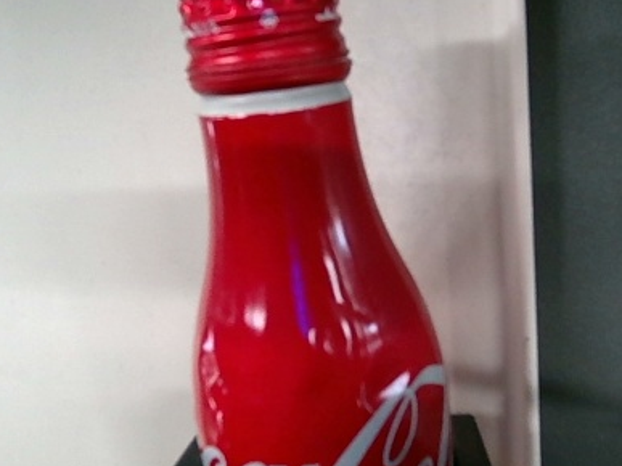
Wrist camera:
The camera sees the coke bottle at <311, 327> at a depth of 10cm.
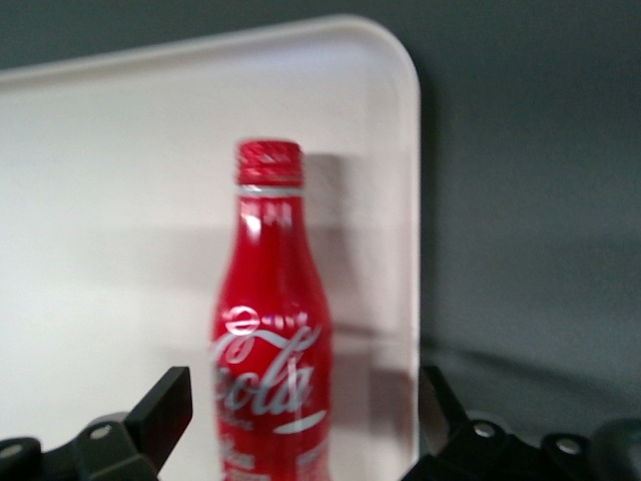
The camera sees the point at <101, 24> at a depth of 22cm.
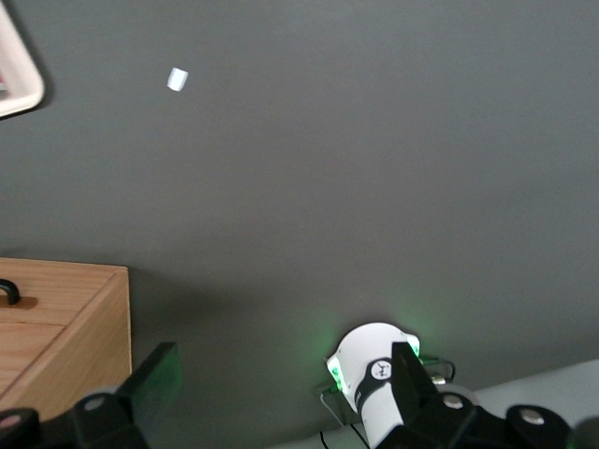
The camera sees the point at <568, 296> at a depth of 74cm.
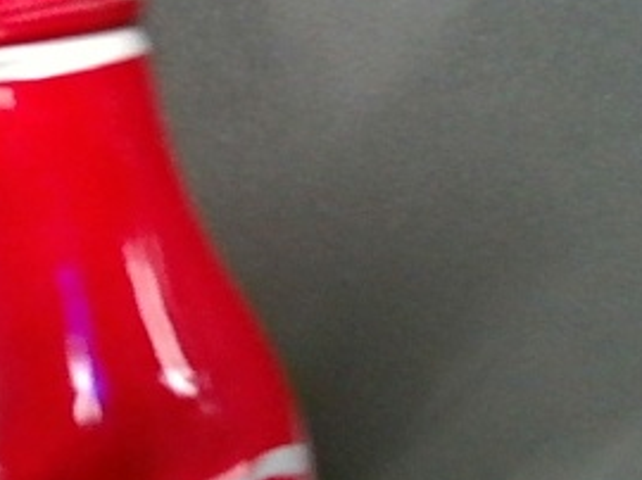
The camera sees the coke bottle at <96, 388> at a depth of 10cm.
